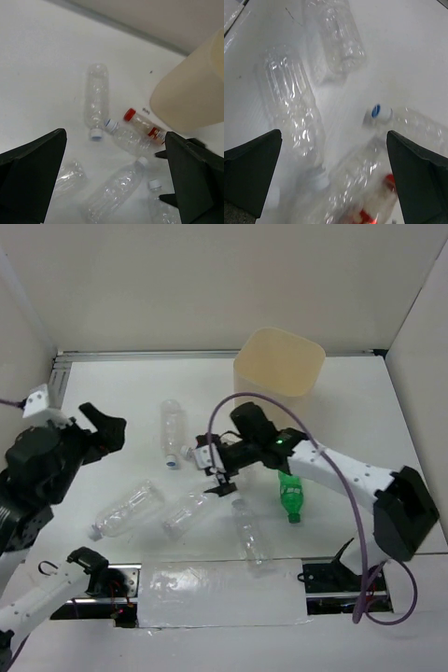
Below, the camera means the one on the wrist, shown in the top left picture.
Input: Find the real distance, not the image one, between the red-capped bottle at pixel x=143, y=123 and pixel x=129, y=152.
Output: 9.3 centimeters.
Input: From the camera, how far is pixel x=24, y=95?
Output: 46.5 centimeters.
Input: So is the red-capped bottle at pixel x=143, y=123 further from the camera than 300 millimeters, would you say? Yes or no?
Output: Yes.
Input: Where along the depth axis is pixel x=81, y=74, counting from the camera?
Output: 55.3 centimeters.
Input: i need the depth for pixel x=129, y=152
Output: 52.8 centimeters.
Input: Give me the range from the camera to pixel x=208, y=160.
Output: 8.2 centimeters.
